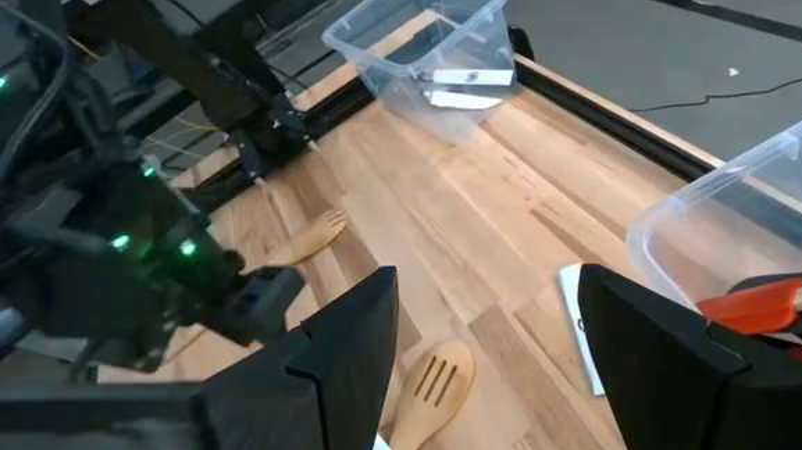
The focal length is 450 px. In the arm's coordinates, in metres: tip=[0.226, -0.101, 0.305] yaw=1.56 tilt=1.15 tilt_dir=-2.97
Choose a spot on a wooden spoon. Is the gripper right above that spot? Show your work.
Wooden spoon: at (439, 378)
Where the gripper would land: below the picture
Gap right in the picture ≈ -0.146 m
Gap up in the picture ≈ 0.111 m
Picture right, in the arm's axes = (cos(yaw), sin(yaw)) = (cos(1.56), sin(1.56)) = (0.011, 1.000)
Picture up, in the arm's axes = (-sin(yaw), cos(yaw)) = (-1.000, 0.011)
Move = gap right * picture right + gap up * picture up = -0.146 * (0.011, 1.000) + 0.111 * (-1.000, 0.011) = (-0.113, -0.145) m
Goal = tip + move = (0.226, -0.101) + (-0.113, -0.145) = (0.113, -0.246) m
Length of the move = sqrt((-0.113)^2 + (-0.145)^2) = 0.184 m
Lined up (within 0.02 m)? 0.184 >= 0.02, so no
